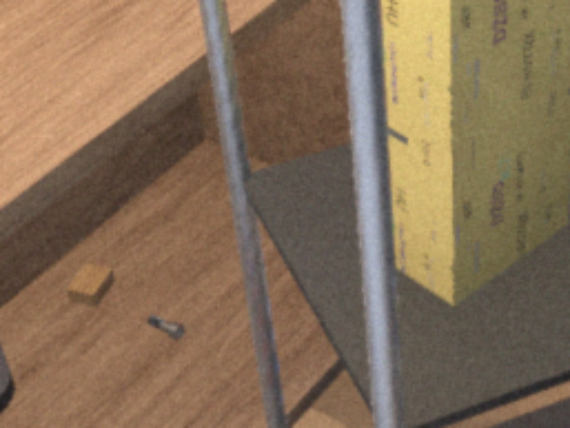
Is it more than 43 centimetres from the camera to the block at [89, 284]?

Yes

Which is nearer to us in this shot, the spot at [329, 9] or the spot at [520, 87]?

spot at [520, 87]

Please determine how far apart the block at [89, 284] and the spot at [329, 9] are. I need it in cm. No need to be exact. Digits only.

27

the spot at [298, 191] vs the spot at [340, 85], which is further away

spot at [340, 85]

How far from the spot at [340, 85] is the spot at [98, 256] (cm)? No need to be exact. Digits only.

23

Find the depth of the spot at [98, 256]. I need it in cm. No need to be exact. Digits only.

104

